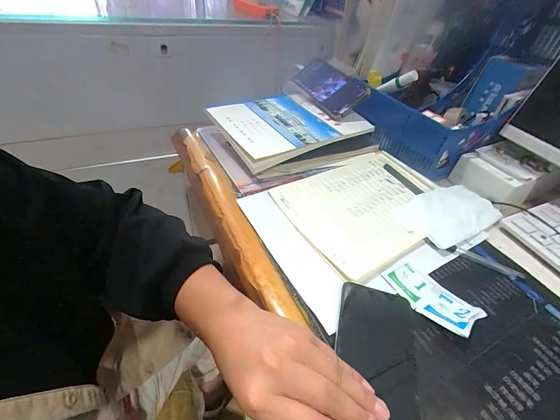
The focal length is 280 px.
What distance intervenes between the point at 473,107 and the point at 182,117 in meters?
0.740

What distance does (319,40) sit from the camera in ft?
3.174

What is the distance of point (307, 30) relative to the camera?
0.923m

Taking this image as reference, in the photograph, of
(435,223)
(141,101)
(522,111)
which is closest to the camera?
(435,223)

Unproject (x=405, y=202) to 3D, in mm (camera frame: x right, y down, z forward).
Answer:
(195, -12, 444)

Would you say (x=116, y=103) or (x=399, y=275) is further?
(x=116, y=103)

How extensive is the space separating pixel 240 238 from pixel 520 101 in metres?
0.480

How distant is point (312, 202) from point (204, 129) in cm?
26.4

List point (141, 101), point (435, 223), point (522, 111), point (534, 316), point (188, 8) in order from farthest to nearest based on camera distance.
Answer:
point (188, 8)
point (141, 101)
point (522, 111)
point (435, 223)
point (534, 316)

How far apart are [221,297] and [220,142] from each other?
304mm

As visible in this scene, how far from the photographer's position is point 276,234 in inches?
17.44

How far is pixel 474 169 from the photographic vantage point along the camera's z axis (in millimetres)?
474

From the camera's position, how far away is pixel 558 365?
0.916 ft

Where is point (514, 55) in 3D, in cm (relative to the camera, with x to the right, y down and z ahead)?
(40.0, -26.4, 48.7)

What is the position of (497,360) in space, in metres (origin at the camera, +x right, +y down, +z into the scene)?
(0.210, 0.146, 0.274)

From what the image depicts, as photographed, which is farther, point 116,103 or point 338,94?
point 116,103

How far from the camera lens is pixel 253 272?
32.5cm

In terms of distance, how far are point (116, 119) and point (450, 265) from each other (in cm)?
95.5

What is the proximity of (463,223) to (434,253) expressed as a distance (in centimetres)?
8.1

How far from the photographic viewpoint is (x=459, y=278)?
34.6cm

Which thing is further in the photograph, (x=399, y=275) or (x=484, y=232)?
(x=484, y=232)

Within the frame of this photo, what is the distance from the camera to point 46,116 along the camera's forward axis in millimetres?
866

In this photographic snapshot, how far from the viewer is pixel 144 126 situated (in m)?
0.891
